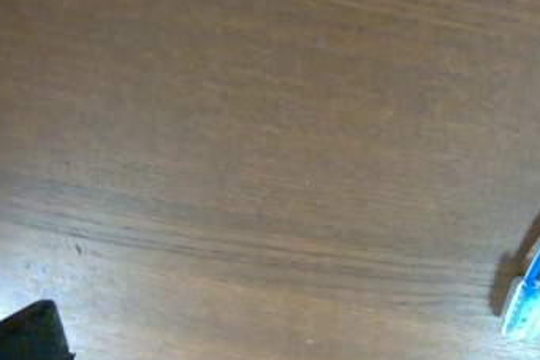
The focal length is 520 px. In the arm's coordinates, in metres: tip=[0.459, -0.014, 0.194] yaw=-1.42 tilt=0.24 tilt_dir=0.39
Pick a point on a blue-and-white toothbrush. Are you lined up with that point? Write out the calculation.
Blue-and-white toothbrush: pixel (529, 303)
Going straight down, the gripper lands at: (338, 126)
Gap right in the image ≈ 0.115 m
Gap up in the image ≈ -0.102 m
Image right, in the arm's axes = (cos(yaw), sin(yaw)) = (cos(-1.42), sin(-1.42)) = (0.150, -0.989)
Image up, in the arm's axes = (-sin(yaw), cos(yaw)) = (0.989, 0.150)
Move = gap right * image right + gap up * image up = 0.115 * (0.150, -0.989) + (-0.102) * (0.989, 0.150) = (-0.084, -0.129) m
New position = tip + move = (0.459, -0.014) + (-0.084, -0.129) = (0.375, -0.143) m
Distance to move = sqrt((-0.084)^2 + (-0.129)^2) = 0.154 m
Lined up (within 0.02 m)? 0.154 >= 0.02, so no
